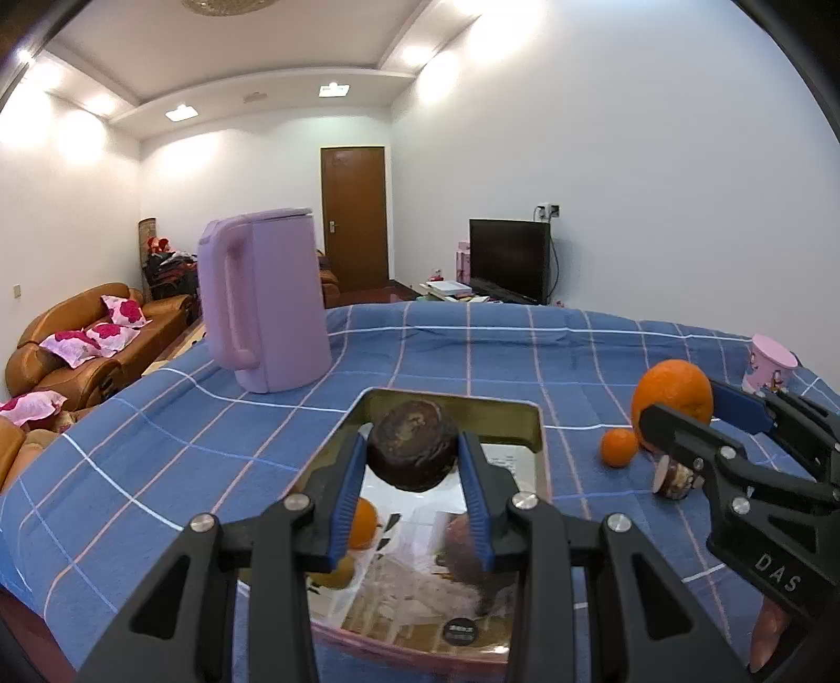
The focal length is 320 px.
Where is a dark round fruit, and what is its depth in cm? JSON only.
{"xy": [412, 446], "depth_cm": 11.5}
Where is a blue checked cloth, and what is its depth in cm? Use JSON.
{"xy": [182, 444], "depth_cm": 25.5}
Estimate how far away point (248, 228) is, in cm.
28.4
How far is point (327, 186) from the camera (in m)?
3.703
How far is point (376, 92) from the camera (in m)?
3.011
